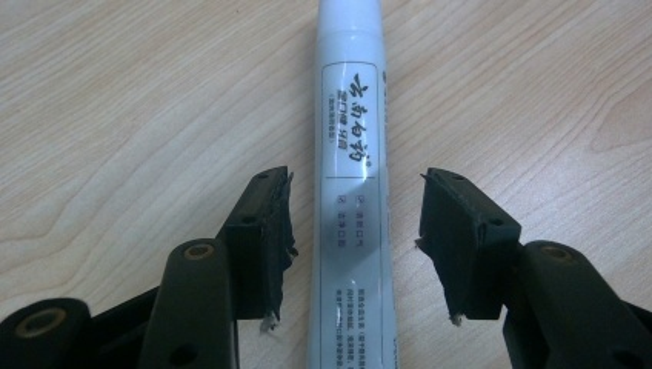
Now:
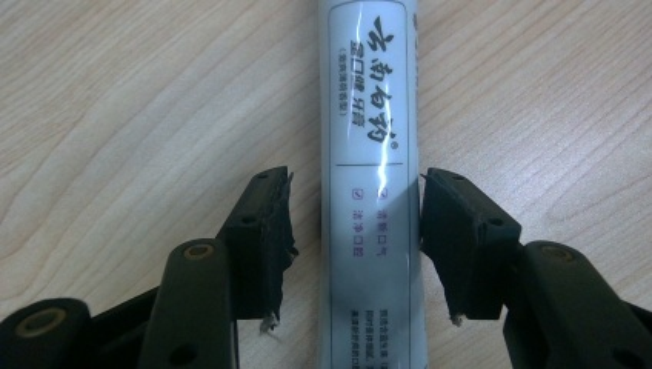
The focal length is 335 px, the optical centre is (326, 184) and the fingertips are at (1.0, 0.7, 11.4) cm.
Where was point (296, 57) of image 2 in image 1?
[296, 99]
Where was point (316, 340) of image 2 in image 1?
[307, 338]
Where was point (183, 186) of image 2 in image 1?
[204, 196]
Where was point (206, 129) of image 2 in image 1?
[225, 152]
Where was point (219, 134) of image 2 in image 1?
[234, 156]
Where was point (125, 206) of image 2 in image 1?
[156, 211]
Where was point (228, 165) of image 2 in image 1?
[240, 180]
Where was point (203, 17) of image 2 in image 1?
[226, 68]
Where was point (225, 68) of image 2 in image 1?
[241, 106]
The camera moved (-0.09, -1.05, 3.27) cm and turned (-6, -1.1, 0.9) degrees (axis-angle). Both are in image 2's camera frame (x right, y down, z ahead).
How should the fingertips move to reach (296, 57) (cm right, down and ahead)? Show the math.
In image 1: (296, 99)
Lens distortion: small
Corrected for the turn = (296, 99) rotated by (6, 1.1, -0.9) degrees = (300, 61)
Parallax in x = 300 - 296 = 4 px, too small to triangulate
Estimated depth ≈ 12.1 cm
Right of the camera = (x - centre x) · depth / focal length = (296 - 326) · 12.1 / 335 = -1.1 cm
Down from the camera = (y - centre y) · depth / focal length = (57 - 184) · 12.1 / 335 = -4.6 cm
From the fingertips = (right, down, depth) - fingertips = (-1.1, -4.6, 12.1) - (1.0, 0.7, 11.4) = (-2.1, -5.3, 0.7) cm
If I closed now, would that point be between the fingertips? no
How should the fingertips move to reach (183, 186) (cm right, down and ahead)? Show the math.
In image 1: (204, 196)
Lens distortion: small
Corrected for the turn = (204, 196) rotated by (6, 1.1, -0.9) degrees = (211, 163)
Parallax in x = 211 - 183 = 28 px
Pixels from centre = 211 - 326 = -115 px
Depth = (focal length · move right - pixels from centre · move ahead) / parallax = (335 · (-0.09) - (-115) · 3.27) / 28 = (-30.15 - (-376.05)) / 28 = 345.9 / 28 = 12.4 cm
Right of the camera = (x - centre x) · depth / focal length = (183 - 326) · 12.4 / 335 = -5.3 cm
Down from the camera = (y - centre y) · depth / focal length = (186 - 184) · 12.4 / 335 = 0.1 cm
From the fingertips = (right, down, depth) - fingertips = (-5.3, 0.1, 12.4) - (1.0, 0.7, 11.4) = (-6.3, -0.6, 1.0) cm
If I closed now, would that point be between the fingertips? no
